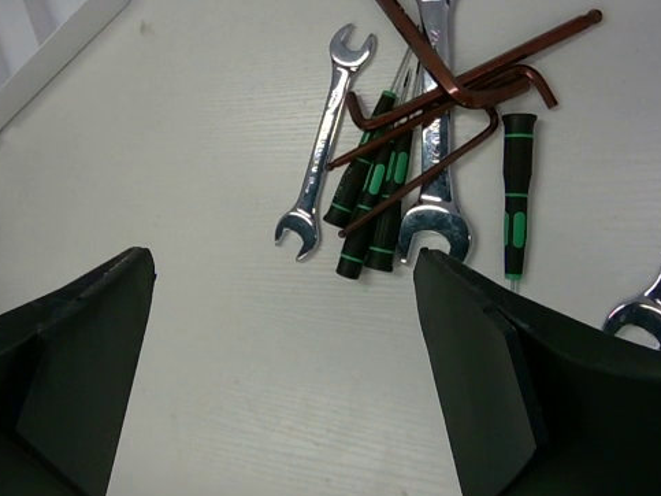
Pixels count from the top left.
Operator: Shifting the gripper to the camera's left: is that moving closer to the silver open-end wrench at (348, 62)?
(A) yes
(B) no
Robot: B
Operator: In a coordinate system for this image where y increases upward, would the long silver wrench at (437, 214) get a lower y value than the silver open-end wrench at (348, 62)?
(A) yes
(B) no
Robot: A
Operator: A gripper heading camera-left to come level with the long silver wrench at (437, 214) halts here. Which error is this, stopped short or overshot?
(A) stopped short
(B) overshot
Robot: B
